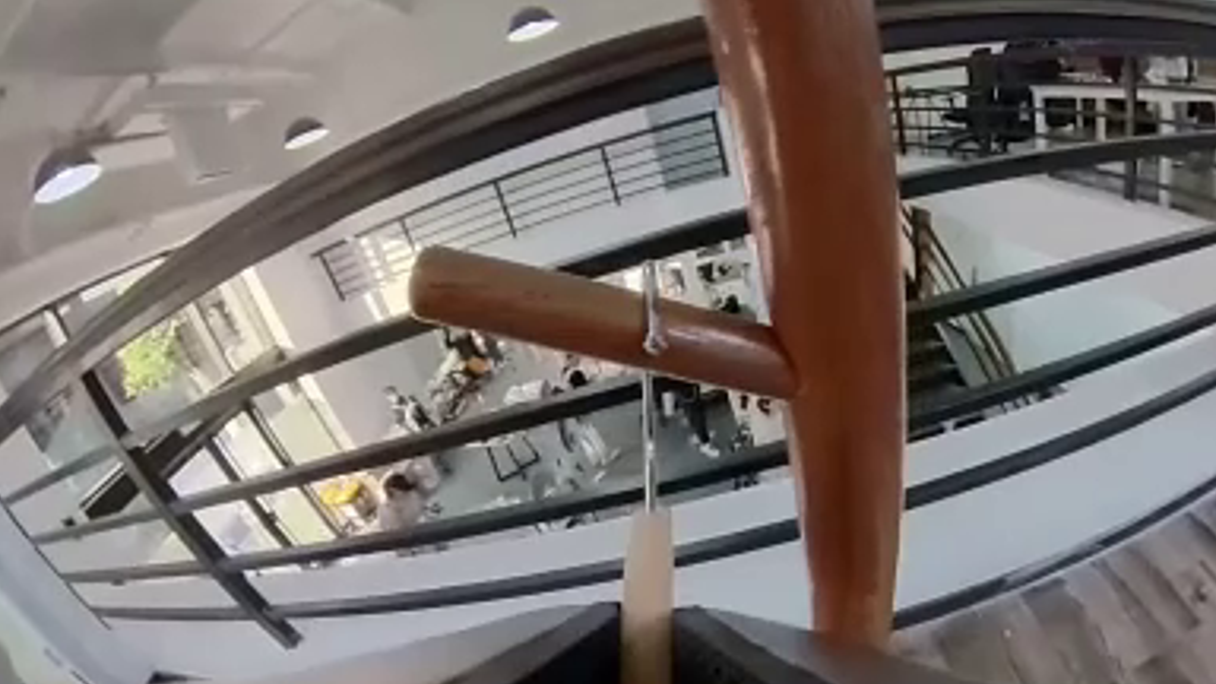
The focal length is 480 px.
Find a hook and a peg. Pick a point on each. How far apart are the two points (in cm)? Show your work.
Hook: pixel (650, 330), depth ≈ 9.8 cm
Peg: pixel (536, 302), depth ≈ 9.2 cm
Offset across the image ≈ 2.3 cm
Depth offset = 9.8 − 9.2 = 0.6 cm
Straight-line distance = √(offset across the image² + depth offset²) = √(2.3² + 0.6²) = 2.4 cm
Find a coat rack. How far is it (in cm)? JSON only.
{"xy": [812, 169], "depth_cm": 8.7}
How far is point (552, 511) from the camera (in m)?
0.722
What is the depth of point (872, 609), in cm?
14.5
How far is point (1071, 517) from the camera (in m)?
0.755
